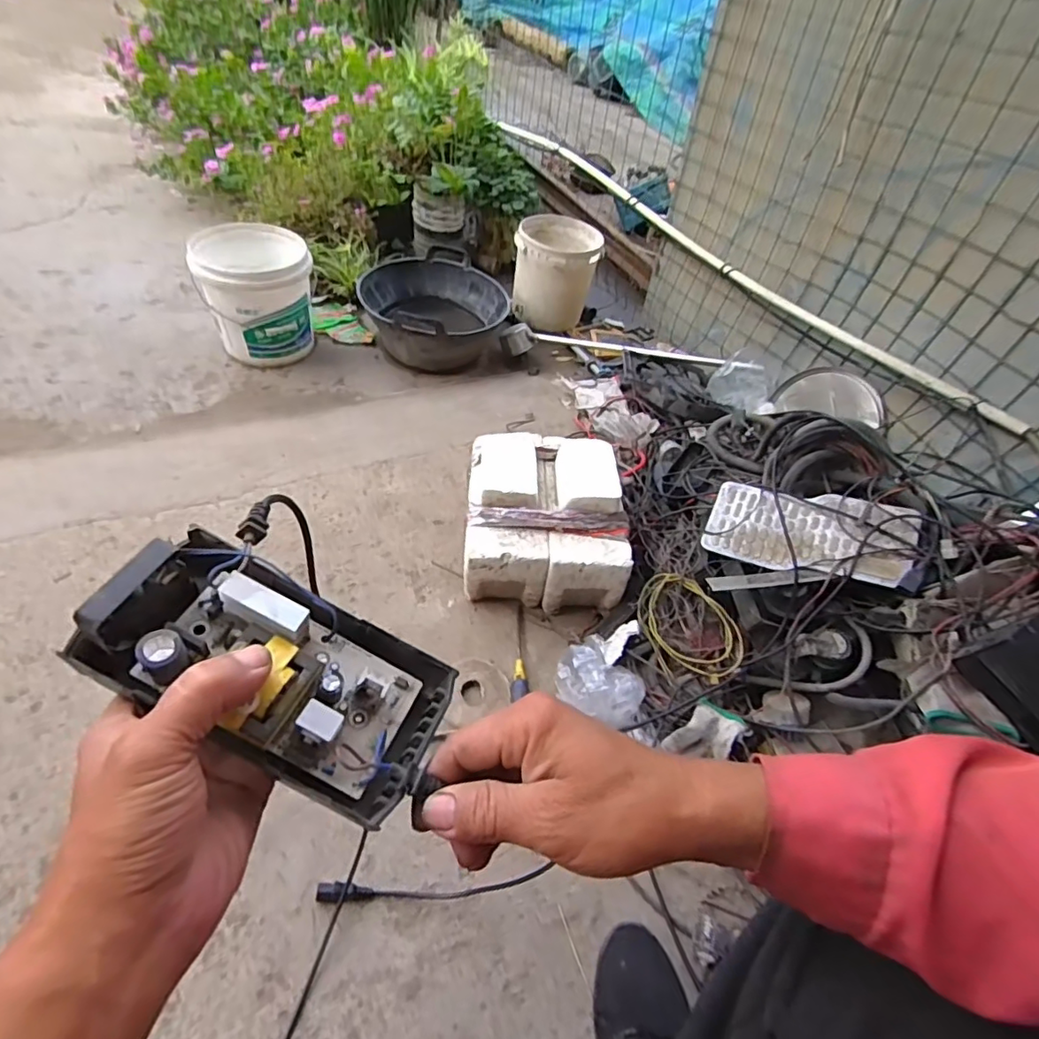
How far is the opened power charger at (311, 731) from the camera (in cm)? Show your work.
Endpoints: (101, 585), (424, 758)
Real size ≈ 18.3 cm
Apparent size = sqrt((424 - 101)^2 + (758 - 585)^2) = 366 px
Focal length ≈ 560 px
Distance from the camera = focal length * real size / apparent size = 560 * 18.3 / 366 = 28.0 cm
